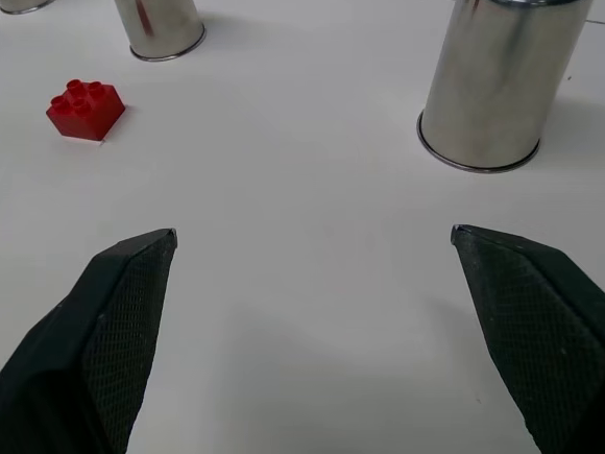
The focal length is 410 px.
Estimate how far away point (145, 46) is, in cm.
28.6
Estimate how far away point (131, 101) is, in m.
0.262
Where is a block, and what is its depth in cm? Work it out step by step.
Pixel: (86, 110)
Opposite edges: (64, 92), (110, 128)
Size in the image = sqrt((110 - 64)^2 + (128 - 92)^2) = 58 px
True size: about 3.5 cm
Depth = focal length * true size / size in the image = 410 * 3.5 / 58 = 24.7 cm
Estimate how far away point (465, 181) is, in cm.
19.2
